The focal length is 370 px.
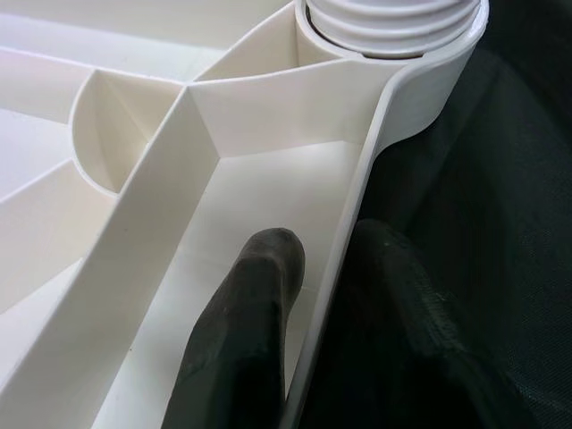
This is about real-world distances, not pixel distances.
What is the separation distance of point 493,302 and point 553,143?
0.202ft

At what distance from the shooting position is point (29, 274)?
0.123 metres

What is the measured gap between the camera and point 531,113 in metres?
0.128

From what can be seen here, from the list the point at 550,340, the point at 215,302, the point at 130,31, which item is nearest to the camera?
the point at 215,302

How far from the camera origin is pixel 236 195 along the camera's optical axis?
13.3cm

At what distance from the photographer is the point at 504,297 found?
101 millimetres

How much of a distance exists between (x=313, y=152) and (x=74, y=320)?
0.091 meters

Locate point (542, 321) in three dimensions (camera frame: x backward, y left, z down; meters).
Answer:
(-0.097, -0.069, 0.029)

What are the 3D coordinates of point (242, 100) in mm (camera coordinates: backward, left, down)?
(-114, 14, -36)

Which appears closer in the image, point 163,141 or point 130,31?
point 163,141

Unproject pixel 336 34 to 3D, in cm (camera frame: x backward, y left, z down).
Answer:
(-10.0, -1.3, -5.0)

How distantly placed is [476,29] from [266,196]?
0.271 feet

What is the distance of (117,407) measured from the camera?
0.345 feet

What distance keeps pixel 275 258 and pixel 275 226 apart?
49 mm

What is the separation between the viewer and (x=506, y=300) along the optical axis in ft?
0.329

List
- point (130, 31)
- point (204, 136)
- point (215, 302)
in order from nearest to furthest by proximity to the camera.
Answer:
point (215, 302) < point (204, 136) < point (130, 31)

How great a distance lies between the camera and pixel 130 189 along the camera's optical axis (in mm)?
97

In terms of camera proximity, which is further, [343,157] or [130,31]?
[130,31]

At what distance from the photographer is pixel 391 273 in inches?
2.65

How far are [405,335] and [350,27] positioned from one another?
0.084 metres

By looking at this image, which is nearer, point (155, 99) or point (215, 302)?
point (215, 302)

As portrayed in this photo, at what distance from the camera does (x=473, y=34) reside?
10.4 centimetres
